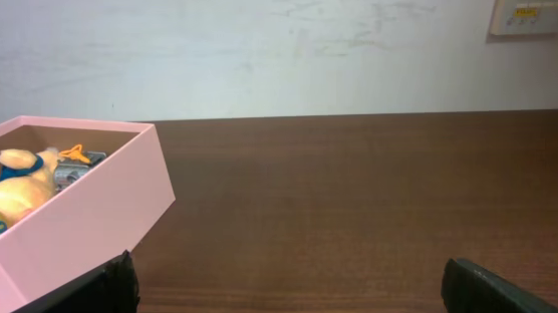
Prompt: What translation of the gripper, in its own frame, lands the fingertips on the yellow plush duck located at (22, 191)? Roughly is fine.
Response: 11 inches to the left, 4 inches down and 8 inches forward.

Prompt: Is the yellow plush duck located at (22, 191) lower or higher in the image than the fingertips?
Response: Higher.

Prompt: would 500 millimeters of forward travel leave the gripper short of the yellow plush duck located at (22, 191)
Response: No.

